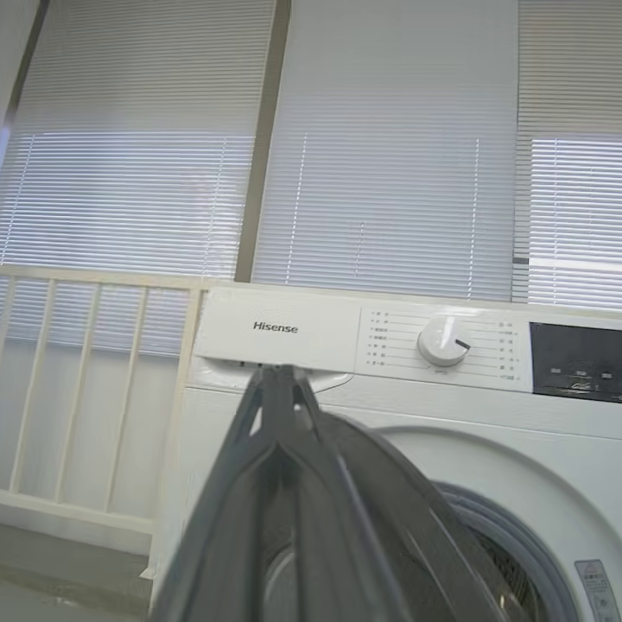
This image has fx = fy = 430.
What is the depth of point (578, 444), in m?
0.40
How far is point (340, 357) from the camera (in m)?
0.46
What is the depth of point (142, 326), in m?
1.22
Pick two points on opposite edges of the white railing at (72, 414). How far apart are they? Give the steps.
Real size ≈ 69.2 cm
Endpoints: (63, 516), (86, 271)
Size in pixels = √((86 - 63)² + (516 - 271)²) = 246 px
